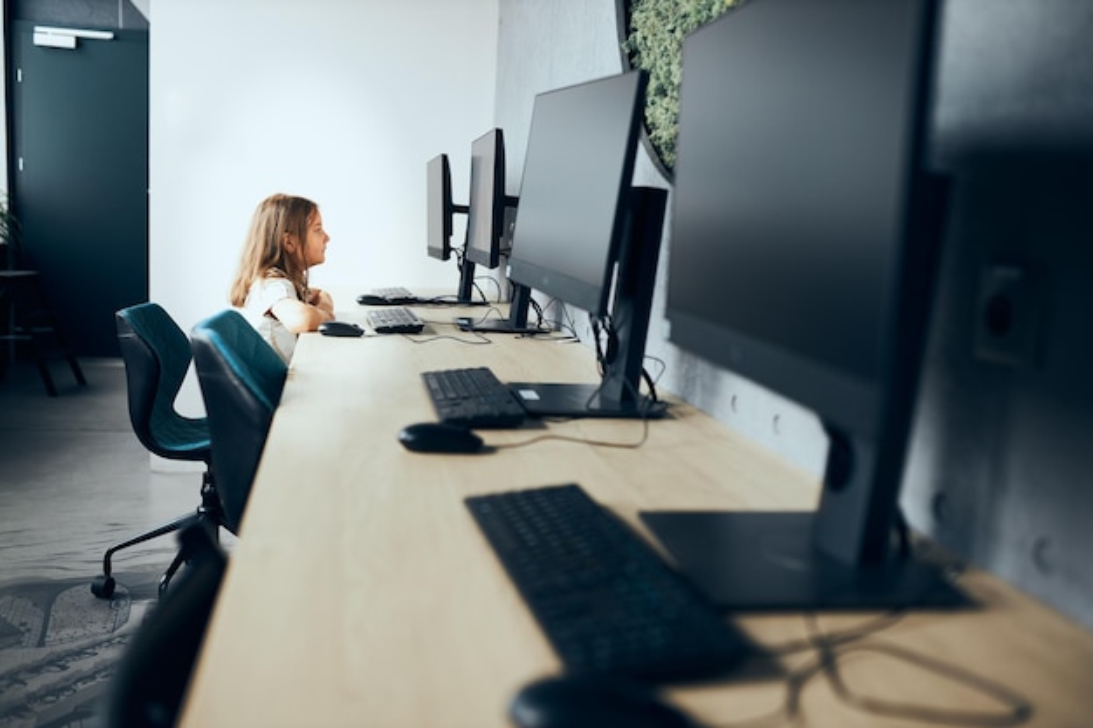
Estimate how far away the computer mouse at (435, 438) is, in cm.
130.6
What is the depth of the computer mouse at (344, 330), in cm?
246.5
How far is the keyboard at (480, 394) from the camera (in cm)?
157.5
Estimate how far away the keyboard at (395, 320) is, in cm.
263.5
